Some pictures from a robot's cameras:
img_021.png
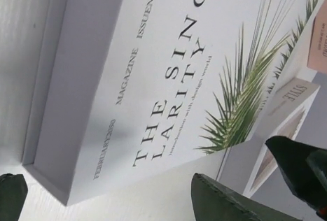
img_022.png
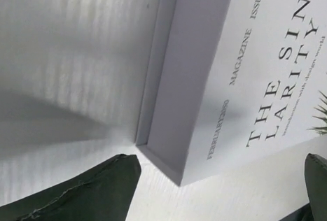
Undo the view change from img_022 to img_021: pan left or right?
Left.
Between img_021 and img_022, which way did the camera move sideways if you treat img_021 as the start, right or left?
Left.
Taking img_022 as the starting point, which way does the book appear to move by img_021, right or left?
Left.
